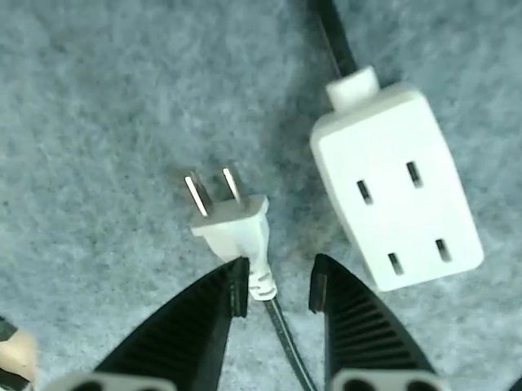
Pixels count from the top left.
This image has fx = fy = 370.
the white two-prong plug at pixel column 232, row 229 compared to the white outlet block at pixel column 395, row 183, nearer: the white outlet block
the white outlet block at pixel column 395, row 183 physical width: 1.2 in
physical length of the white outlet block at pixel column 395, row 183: 2.3 in
